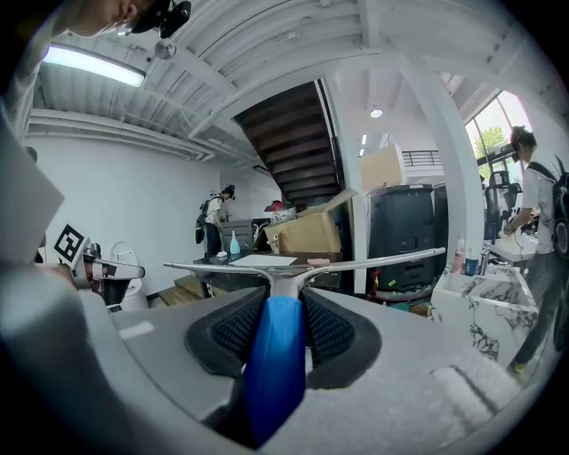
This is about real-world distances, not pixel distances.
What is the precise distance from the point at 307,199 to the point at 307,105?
185.5cm

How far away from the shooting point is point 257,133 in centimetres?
182.2

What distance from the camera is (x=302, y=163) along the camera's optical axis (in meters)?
2.222

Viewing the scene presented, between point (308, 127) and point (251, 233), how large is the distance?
1705 millimetres

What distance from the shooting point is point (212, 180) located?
8.759 feet

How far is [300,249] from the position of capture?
1.016 meters

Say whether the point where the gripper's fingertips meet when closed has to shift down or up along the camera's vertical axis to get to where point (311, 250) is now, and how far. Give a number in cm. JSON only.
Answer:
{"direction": "down", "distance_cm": 14.0}

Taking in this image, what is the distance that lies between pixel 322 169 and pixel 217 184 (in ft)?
7.436

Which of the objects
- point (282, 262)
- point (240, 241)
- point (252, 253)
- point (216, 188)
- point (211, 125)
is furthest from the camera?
point (216, 188)

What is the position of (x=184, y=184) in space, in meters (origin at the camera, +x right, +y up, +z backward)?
(-1.906, 0.751, -2.120)

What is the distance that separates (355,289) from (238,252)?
41.78 inches

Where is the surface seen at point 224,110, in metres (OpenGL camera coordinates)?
(-0.782, 1.453, -1.319)

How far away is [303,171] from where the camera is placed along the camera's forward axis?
7.986 feet

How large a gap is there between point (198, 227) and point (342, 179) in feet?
9.536

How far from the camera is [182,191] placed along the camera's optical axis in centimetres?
209.8

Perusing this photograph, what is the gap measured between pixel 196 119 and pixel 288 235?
2.221m

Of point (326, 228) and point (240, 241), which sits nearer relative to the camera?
point (326, 228)

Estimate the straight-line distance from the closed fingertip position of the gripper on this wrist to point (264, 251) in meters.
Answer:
1.055

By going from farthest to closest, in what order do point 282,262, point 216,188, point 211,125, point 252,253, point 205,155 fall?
1. point 216,188
2. point 205,155
3. point 211,125
4. point 252,253
5. point 282,262

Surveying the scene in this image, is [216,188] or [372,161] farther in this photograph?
[216,188]

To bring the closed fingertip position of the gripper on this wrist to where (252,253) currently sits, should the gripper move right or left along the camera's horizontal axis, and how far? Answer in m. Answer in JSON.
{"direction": "left", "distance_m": 0.273}

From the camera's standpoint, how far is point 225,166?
2942 millimetres

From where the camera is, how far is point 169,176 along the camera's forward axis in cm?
186.0

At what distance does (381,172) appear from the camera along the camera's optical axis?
1.774 m

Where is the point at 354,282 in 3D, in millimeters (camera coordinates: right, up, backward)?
(608, -515, -1062)

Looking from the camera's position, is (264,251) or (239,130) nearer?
(264,251)

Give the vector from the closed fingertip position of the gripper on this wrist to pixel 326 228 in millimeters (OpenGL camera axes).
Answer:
(288, 21, -790)
